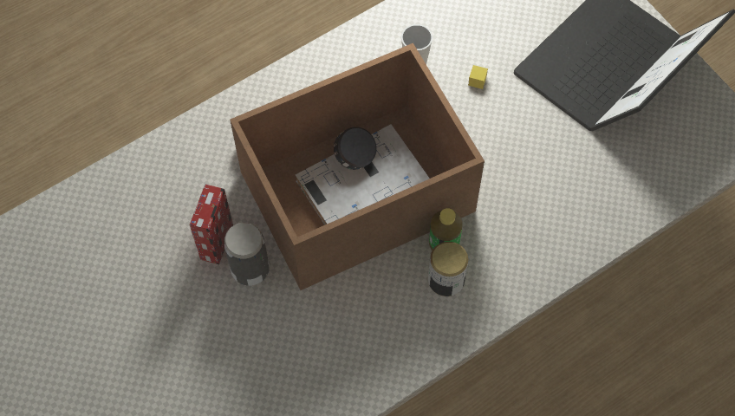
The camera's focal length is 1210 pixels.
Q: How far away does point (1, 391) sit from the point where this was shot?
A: 2.34 metres.
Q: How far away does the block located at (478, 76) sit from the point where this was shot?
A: 2.61 metres.
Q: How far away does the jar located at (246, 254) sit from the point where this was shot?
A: 2.31 metres.
